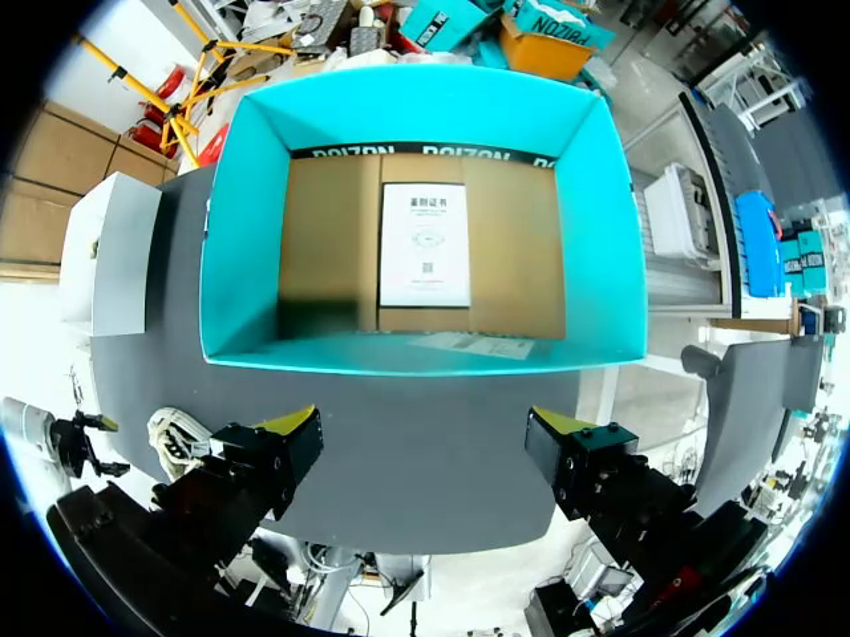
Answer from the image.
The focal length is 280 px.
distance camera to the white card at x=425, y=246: 34.5 cm.
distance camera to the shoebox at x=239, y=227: 24.0 cm.
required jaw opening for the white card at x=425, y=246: 10.9 cm.
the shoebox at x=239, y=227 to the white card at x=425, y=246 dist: 22.4 cm.
